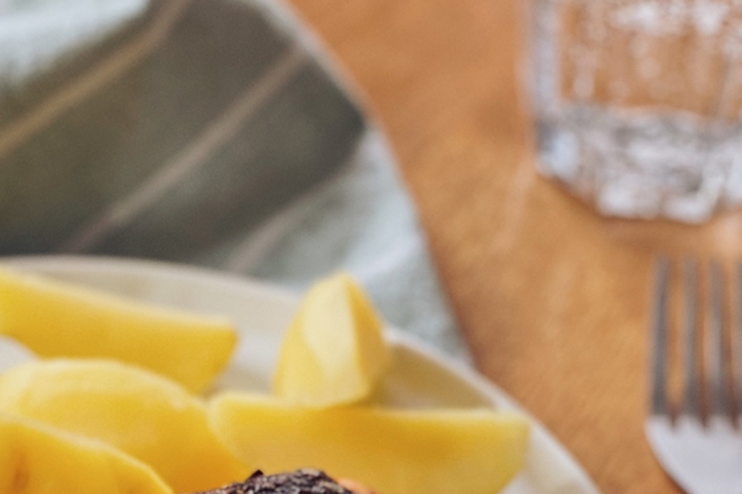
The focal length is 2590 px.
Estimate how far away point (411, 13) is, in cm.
71.4
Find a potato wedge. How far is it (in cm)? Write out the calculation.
Pixel: (382, 448)
Opposite edges: (213, 423), (519, 469)
Span in pixels = √((519 - 213)² + (469 - 423)²) = 309 px
Actual span ≈ 6.4 cm
Distance from the camera = focal length × actual span / span in pixels = 2590 × 6.4 / 309 = 53.6 cm
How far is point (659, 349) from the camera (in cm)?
59.7
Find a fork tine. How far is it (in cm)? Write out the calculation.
Pixel: (692, 342)
Opposite edges: (688, 258), (697, 420)
Span in pixels = √((697 - 688)² + (420 - 258)²) = 162 px
Actual span ≈ 3.7 cm
Distance from the camera = focal length × actual span / span in pixels = 2590 × 3.7 / 162 = 59.2 cm
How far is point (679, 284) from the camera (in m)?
0.624
